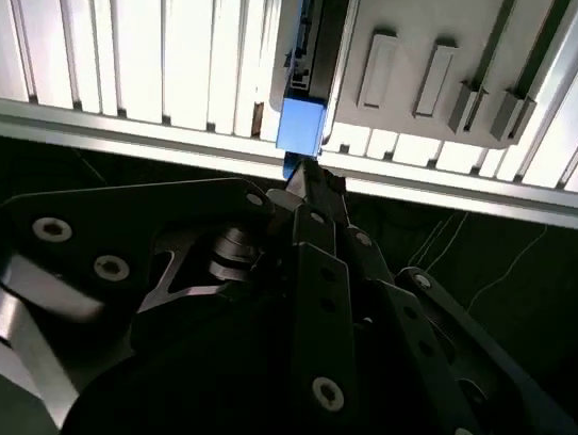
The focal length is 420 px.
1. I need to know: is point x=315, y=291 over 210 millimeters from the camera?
No.
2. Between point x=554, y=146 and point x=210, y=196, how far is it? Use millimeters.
Approximately 361 millimeters.
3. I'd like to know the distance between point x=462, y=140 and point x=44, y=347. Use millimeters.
Approximately 353 millimeters.
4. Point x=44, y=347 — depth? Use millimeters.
Approximately 68 millimeters.
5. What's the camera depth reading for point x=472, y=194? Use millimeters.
Approximately 396 millimeters.
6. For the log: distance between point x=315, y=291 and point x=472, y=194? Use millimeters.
Approximately 354 millimeters.
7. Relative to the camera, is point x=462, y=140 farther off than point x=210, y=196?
Yes.
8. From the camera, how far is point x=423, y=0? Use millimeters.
Approximately 300 millimeters.
